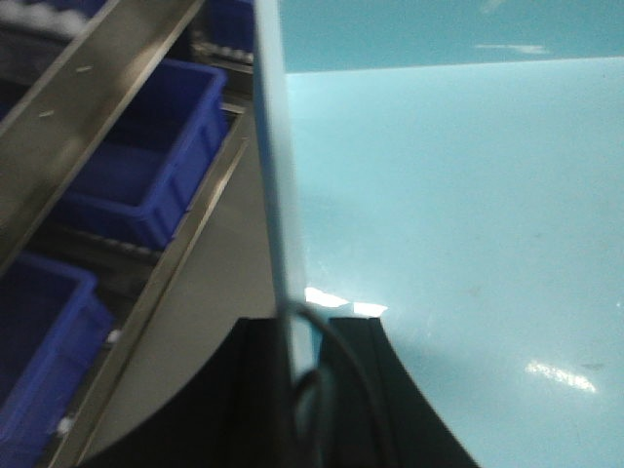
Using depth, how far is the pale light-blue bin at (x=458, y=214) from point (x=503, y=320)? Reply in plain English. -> My estimate is 4.7 centimeters.
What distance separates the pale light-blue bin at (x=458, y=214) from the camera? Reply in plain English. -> 21.1 centimeters, roughly.
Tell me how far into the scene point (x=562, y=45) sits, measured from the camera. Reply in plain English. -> Close to 23.1 centimeters.
